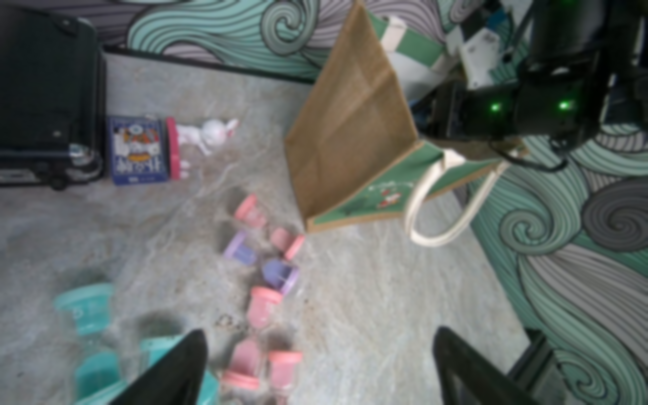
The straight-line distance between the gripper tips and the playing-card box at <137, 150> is 13.4 inches.
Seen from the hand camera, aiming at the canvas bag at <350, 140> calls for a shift up.
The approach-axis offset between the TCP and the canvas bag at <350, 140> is 8.8 inches.
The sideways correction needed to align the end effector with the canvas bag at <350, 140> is 1.5 inches to the right.
